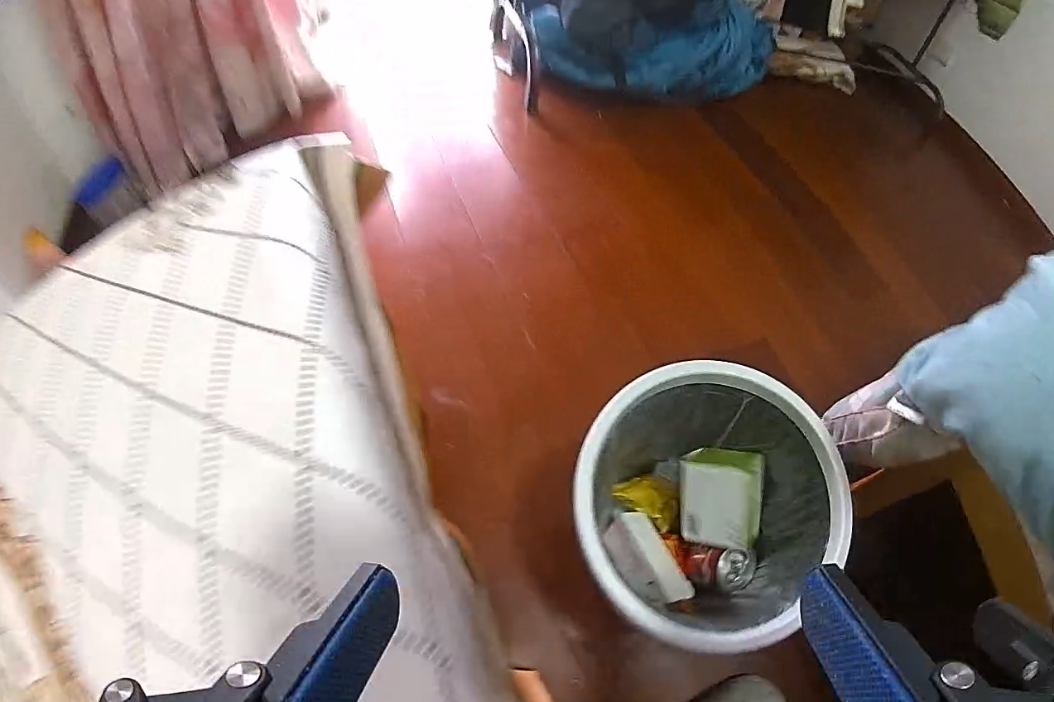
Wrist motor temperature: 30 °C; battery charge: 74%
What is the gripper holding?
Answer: The gripper isn't holding anything; its jaws are open.
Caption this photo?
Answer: An open gripper hovers near a round bin with some rubbish in it, beside a bed on a reddish wooden floor.
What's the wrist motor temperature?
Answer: The wrist motor temperature is 30 °C.
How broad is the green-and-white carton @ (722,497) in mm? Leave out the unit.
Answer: 85
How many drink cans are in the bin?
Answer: There is one drink can in the bin.
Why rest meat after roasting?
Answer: Resting lets the juices settle back through the meat, so less runs out when it's carved.
